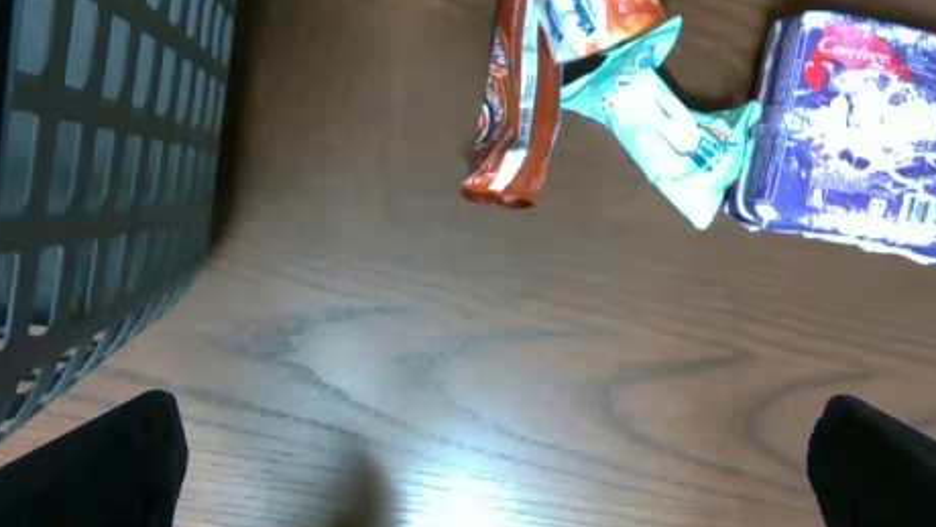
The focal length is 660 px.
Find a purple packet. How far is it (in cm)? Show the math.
Position in the image: (861, 167)
Endpoints: (845, 241), (888, 23)
Span in the image = √((888 - 845)² + (241 - 23)²) = 222 px
Physical span ≈ 12.4 cm
Distance from the camera = focal length × physical span / span in the image = 660 × 12.4 / 222 = 36.9 cm
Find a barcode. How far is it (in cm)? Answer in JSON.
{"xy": [924, 210], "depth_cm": 36.5}
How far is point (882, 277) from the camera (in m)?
0.425
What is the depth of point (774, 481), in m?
0.421
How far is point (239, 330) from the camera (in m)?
0.398
